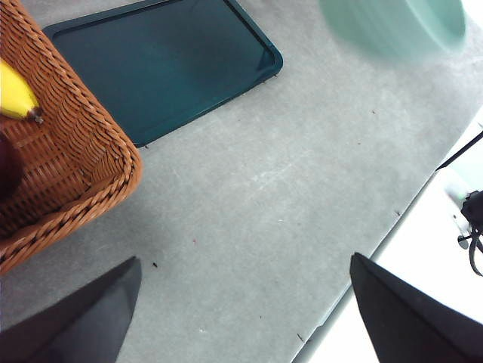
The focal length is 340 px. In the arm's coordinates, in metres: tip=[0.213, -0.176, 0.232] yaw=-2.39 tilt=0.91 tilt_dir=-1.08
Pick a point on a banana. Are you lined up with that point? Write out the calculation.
Banana: at (19, 103)
Going straight down, the gripper lands at: (170, 330)
Offset right in the image ≈ -0.148 m
Offset up in the image ≈ 0.158 m
Image right, in the arm's axes = (cos(yaw), sin(yaw)) = (cos(-2.39), sin(-2.39)) = (-0.731, -0.683)
Image up, in the arm's axes = (-sin(yaw), cos(yaw)) = (0.683, -0.731)
Move = offset right × image right + offset up × image up = -0.148 × (-0.731, -0.683) + 0.158 × (0.683, -0.731) = (0.216, -0.014) m
Target = tip + move = (0.213, -0.176) + (0.216, -0.014) = (0.429, -0.190) m
Distance to move = √(0.216² + (-0.014)²) = 0.216 m
Lined up (within 0.02 m)? 0.216 ≥ 0.02, so no
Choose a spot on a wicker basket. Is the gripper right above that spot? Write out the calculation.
Wicker basket: at (83, 164)
Going straight down, the gripper lands at: (170, 330)
Offset right in the image ≈ -0.096 m
Offset up in the image ≈ 0.133 m
Image right, in the arm's axes = (cos(yaw), sin(yaw)) = (cos(-2.39), sin(-2.39)) = (-0.731, -0.683)
Image up, in the arm's axes = (-sin(yaw), cos(yaw)) = (0.683, -0.731)
Move = offset right × image right + offset up × image up = -0.096 × (-0.731, -0.683) + 0.133 × (0.683, -0.731) = (0.161, -0.032) m
Target = tip + move = (0.213, -0.176) + (0.161, -0.032) = (0.374, -0.208) m
Distance to move = √(0.161² + (-0.032)²) = 0.164 m
Lined up (within 0.02 m)? 0.164 ≥ 0.02, so no
